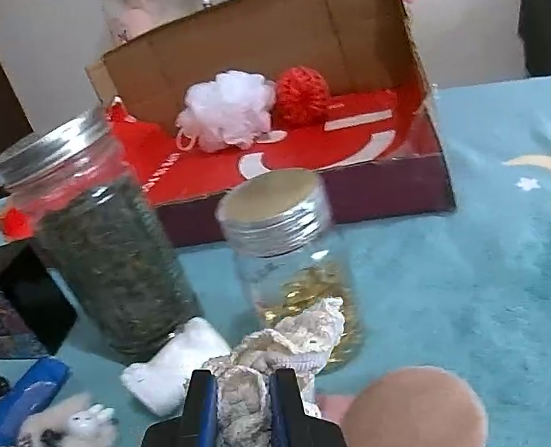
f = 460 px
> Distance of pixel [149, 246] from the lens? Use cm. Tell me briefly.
I'd estimate 21.1 cm.
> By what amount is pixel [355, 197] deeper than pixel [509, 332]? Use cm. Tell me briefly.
Around 9.2 cm deeper.
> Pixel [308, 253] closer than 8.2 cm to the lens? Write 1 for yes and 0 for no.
0
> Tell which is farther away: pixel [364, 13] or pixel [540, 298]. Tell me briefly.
Pixel [364, 13] is the farther one.
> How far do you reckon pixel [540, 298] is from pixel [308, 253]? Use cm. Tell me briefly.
Estimated: 11.1 cm.
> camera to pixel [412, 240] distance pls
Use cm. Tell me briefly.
About 25.0 cm.
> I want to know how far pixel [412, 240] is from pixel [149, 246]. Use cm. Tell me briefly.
14.1 cm
